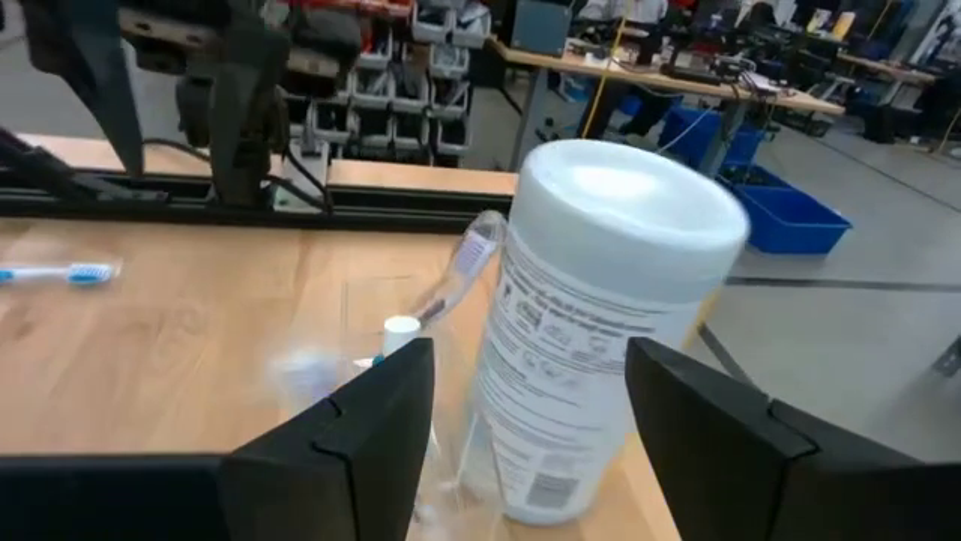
**If a robot asked for the item further left, in the camera's view, chose wrongly, which did it take, the white cap near 401,325 or the toothbrush near 81,272?**
the white cap

**If a robot told to pick up whichever of the white cap near 401,325 or the toothbrush near 81,272 is on the left grabbed the wrong one, which did it grab?**
the white cap

